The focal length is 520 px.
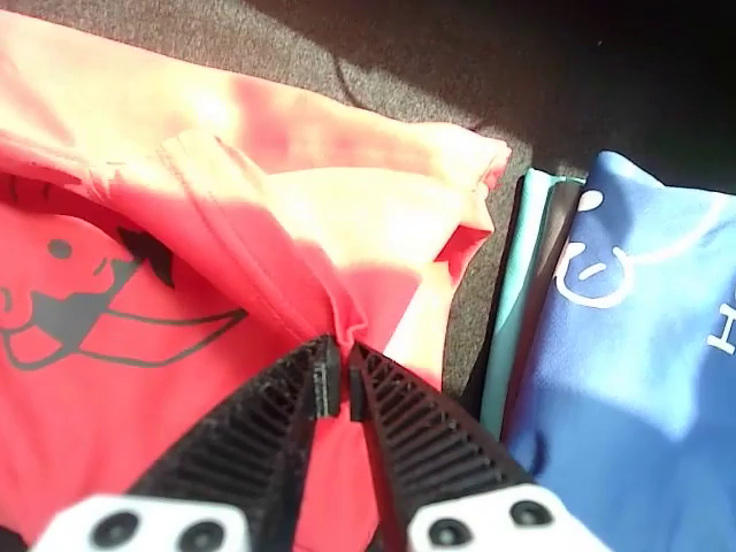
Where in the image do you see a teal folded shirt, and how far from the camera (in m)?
[512,312], 0.245 m

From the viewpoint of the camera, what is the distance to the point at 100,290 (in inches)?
8.43

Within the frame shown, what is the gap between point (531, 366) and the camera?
0.21m

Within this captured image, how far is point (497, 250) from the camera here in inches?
10.08

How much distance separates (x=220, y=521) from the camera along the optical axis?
7.2 cm

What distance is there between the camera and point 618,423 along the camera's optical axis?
0.625ft

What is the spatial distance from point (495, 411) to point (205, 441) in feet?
0.58

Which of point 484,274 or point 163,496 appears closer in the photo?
point 163,496

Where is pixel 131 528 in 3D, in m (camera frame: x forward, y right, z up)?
(0.071, -0.031, -0.035)

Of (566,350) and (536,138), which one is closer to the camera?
(566,350)

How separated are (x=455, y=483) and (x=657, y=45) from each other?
270 mm

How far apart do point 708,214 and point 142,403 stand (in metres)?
0.23

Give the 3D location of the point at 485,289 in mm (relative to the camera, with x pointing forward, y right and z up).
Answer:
(256, 61, -10)

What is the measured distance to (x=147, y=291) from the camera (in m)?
0.22

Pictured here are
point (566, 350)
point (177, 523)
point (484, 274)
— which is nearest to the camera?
point (177, 523)

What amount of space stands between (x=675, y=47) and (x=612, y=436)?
0.20m

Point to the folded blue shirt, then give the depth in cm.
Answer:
(645, 345), 19.3 cm

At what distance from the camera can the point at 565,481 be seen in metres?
0.19

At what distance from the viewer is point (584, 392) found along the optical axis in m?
0.19
